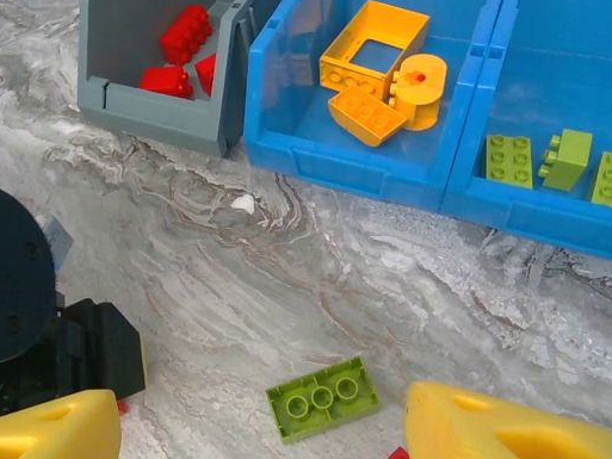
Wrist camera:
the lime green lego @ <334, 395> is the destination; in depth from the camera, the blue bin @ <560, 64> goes closer
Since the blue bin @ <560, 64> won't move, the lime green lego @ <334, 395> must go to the right in the image to meet it.
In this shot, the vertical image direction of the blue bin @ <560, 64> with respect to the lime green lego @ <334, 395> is up.
